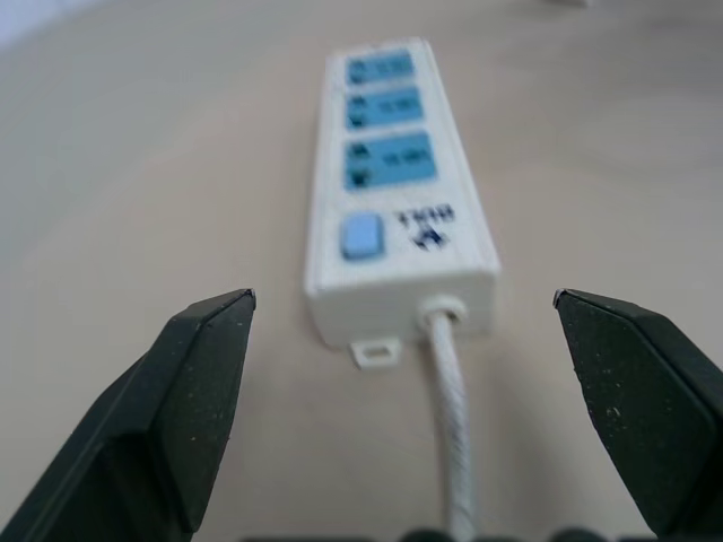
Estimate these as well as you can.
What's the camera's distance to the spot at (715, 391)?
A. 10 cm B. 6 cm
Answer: B.
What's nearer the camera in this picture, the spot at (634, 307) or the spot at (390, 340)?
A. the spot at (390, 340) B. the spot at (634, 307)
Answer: B.
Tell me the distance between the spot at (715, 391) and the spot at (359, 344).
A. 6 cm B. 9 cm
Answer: B.
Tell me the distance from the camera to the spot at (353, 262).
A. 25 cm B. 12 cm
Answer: B.
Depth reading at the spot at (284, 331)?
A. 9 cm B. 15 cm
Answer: B.
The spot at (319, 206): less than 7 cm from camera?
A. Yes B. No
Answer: B.
